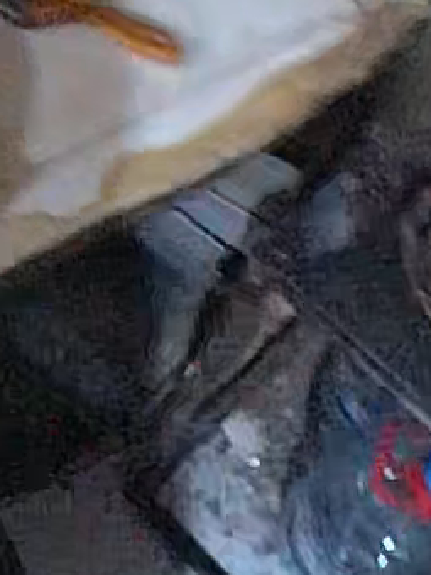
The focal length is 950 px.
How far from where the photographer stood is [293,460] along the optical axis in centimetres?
158.2

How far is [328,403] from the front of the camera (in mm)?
1569

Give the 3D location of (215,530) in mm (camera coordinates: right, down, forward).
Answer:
(-3, 397, 1571)

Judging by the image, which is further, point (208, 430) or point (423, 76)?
point (208, 430)

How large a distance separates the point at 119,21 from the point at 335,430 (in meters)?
0.902

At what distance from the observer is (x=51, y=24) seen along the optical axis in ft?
2.762

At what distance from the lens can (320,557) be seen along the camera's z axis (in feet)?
5.071

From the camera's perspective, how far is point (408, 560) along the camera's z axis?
1.489 metres

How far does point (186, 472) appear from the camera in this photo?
158.7 cm

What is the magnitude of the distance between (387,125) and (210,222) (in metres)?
0.320

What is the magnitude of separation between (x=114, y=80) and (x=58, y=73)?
0.051 meters

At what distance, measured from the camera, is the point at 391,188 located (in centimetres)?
100.3

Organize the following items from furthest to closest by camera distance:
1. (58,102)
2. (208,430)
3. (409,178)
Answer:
(208,430), (409,178), (58,102)

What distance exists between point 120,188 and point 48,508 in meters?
0.889

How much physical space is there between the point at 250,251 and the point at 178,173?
0.329 metres

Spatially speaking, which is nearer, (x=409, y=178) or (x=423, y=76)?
(x=423, y=76)

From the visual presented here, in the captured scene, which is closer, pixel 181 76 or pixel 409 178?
pixel 181 76

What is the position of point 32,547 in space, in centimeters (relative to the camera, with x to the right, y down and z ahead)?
(-29.9, 42.3, 153.1)

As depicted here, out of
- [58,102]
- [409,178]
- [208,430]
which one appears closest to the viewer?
[58,102]

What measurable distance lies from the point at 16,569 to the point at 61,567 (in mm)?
74

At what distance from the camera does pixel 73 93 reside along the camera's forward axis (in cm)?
83.4

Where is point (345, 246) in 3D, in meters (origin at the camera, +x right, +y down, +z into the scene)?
(0.141, -0.046, 1.062)

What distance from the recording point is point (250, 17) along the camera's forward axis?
2.958ft
